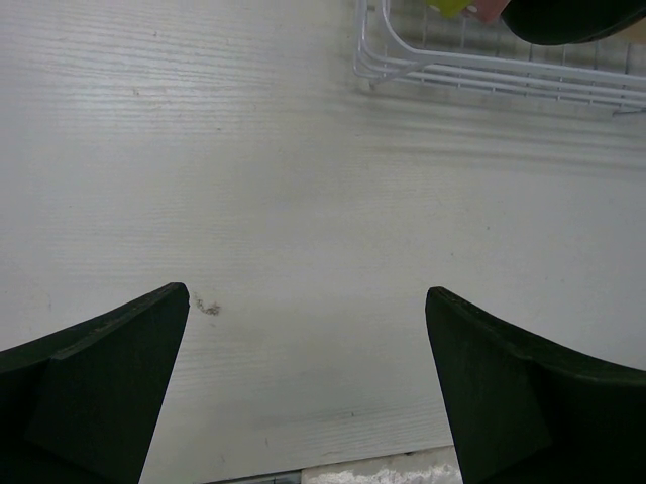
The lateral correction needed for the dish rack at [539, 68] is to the right.
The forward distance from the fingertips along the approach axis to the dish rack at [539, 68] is 117mm.
